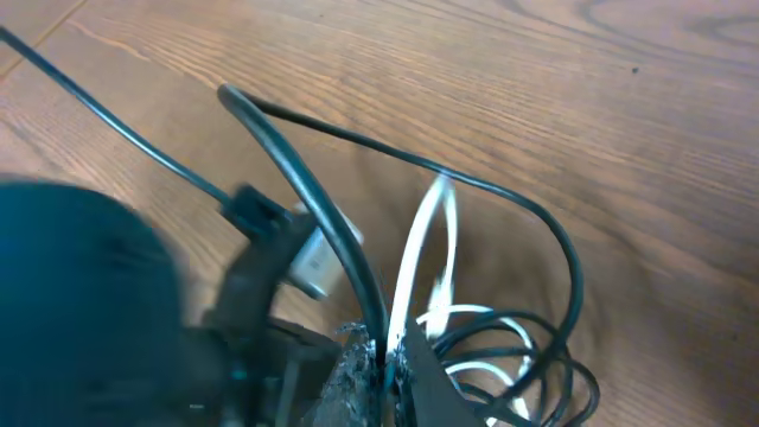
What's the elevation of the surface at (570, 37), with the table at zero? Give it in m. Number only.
0.000
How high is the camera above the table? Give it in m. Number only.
0.309
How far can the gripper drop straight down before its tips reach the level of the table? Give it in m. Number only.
0.212
